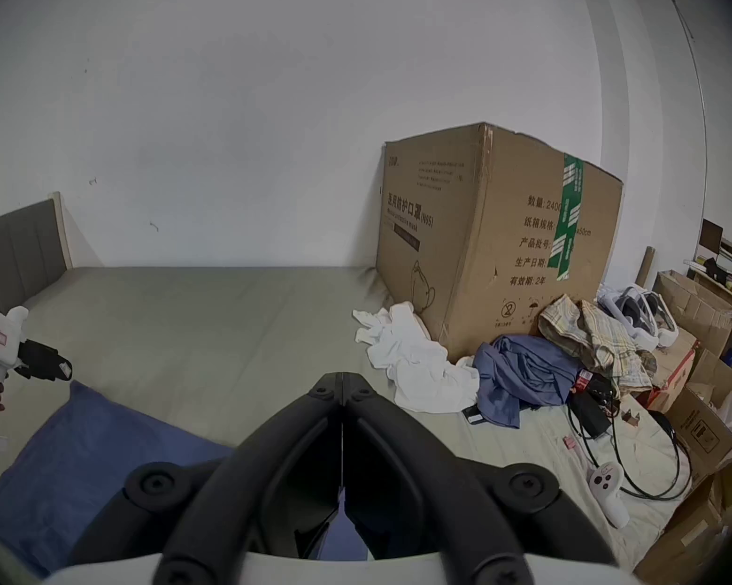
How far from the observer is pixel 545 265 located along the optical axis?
50.3cm

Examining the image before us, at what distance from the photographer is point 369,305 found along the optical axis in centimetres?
78.6

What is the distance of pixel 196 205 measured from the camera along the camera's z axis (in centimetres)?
83.6

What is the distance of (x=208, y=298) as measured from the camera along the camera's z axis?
2.337 feet

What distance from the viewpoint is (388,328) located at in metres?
0.62

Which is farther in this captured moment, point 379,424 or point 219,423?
point 219,423

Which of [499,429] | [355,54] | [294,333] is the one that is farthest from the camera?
[355,54]

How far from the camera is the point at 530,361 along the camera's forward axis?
0.52 m

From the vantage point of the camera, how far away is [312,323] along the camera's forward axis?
0.67 meters

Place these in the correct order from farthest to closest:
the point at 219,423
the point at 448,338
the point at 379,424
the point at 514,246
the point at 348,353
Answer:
the point at 348,353, the point at 448,338, the point at 514,246, the point at 219,423, the point at 379,424

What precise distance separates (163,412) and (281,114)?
37.08 inches

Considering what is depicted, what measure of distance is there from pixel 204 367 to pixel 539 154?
30.59 inches

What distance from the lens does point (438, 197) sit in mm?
543

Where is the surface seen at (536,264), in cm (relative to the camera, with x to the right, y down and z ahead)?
(36.5, -5.0, 49.6)

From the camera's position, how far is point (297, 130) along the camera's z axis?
0.80 m

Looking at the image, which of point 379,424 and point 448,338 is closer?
point 379,424

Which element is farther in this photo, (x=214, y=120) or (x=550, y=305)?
(x=214, y=120)

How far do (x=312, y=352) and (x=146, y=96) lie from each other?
3.678 feet

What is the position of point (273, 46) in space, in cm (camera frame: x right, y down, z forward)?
(-30.9, -86.7, 63.0)

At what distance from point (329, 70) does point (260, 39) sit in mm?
295

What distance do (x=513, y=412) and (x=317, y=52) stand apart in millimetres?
1187

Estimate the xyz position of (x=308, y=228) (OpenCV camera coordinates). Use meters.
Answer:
(-0.219, -0.242, 0.977)

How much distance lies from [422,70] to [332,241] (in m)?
0.78
